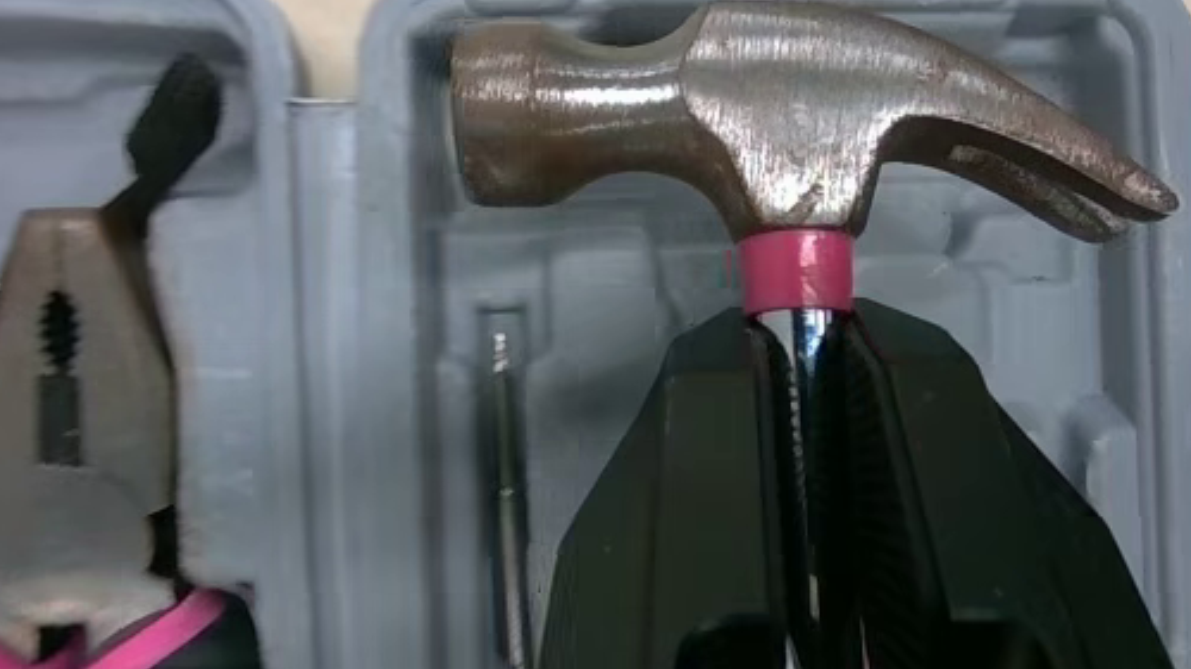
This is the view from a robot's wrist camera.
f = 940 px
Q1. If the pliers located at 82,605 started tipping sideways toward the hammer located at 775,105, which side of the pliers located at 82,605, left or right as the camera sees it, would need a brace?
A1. right

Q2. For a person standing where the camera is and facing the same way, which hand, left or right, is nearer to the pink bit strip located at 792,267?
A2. right

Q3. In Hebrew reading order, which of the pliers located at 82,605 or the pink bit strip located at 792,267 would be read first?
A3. the pink bit strip

